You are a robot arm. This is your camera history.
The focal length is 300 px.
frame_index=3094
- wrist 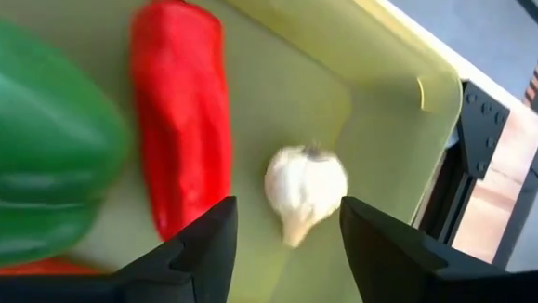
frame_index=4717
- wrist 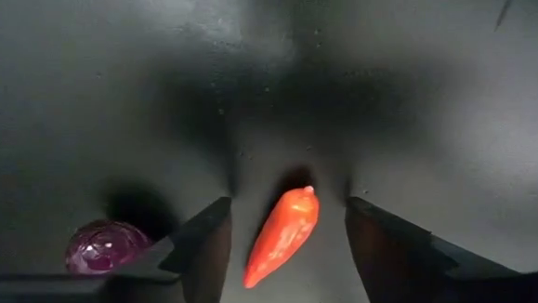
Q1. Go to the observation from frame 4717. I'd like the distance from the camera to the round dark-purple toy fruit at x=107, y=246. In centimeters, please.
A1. 9.9

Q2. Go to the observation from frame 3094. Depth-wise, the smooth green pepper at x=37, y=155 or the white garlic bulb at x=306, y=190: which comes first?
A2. smooth green pepper

